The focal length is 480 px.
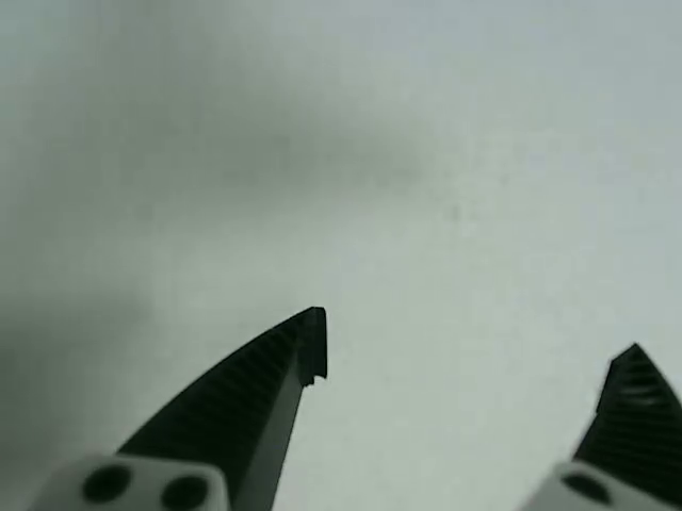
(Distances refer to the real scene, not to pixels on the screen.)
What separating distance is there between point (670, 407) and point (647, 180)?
0.16 metres

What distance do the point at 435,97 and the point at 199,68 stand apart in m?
0.09

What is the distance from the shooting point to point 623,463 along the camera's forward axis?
7.7 centimetres

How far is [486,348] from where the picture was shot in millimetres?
202

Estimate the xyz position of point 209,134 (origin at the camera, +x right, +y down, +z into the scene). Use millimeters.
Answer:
(-47, -43, 183)

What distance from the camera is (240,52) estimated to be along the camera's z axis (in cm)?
18.4

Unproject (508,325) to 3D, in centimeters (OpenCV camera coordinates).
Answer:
(7.3, 3.2, 20.3)

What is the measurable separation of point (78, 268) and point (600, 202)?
21.1cm

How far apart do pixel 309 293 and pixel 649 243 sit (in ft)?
0.49

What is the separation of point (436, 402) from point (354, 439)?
37mm

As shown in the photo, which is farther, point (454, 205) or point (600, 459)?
point (454, 205)

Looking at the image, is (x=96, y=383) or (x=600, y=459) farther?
(x=96, y=383)

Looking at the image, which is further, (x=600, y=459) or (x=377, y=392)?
(x=377, y=392)

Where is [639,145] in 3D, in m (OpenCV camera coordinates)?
(0.133, -0.045, 0.212)

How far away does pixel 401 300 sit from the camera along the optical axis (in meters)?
0.20

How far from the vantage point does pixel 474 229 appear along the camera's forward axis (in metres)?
0.20

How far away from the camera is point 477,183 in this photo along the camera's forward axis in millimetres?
200

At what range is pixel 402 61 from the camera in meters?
0.19

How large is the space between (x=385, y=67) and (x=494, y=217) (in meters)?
0.08

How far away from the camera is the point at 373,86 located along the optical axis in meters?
0.19

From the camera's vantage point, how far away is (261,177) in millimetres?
186
